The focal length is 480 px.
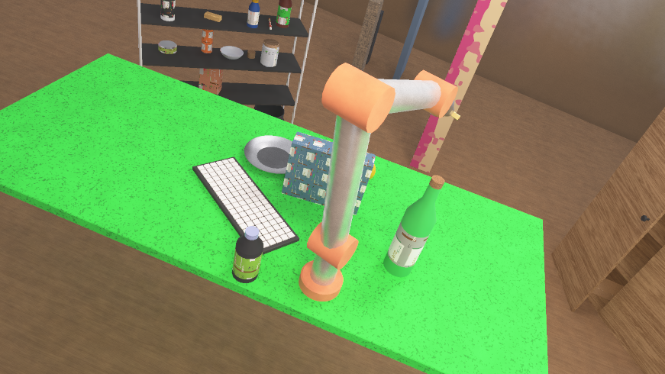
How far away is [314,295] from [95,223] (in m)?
0.548

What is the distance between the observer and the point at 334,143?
2.678 feet

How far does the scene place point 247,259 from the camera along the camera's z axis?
3.507 feet

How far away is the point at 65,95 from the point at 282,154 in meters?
0.693

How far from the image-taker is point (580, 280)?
8.099 feet

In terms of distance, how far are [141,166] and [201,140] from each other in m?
0.208

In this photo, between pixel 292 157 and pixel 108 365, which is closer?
pixel 292 157

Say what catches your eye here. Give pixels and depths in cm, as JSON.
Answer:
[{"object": "keyboard", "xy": [244, 202], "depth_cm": 129.6}, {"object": "plate", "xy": [269, 153], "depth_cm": 149.9}, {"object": "bottle", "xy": [247, 256], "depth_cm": 106.1}]

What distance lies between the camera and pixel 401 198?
58.39 inches

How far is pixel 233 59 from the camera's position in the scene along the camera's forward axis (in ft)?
8.005

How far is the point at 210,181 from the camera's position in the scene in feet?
4.360

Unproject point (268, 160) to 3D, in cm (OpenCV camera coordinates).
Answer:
(-19.5, -8.0, 147.3)

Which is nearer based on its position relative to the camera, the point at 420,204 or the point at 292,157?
the point at 420,204

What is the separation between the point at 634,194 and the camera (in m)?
2.218

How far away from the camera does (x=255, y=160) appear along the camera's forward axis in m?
1.449

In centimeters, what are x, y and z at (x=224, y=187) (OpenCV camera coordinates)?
(-29.5, 0.1, 132.3)

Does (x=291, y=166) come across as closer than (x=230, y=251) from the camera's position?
No

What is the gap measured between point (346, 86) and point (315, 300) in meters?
0.579
